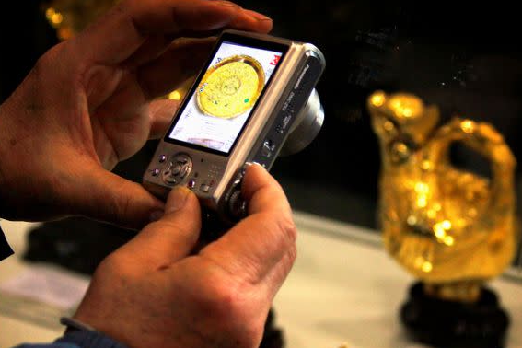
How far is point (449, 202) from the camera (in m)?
0.931
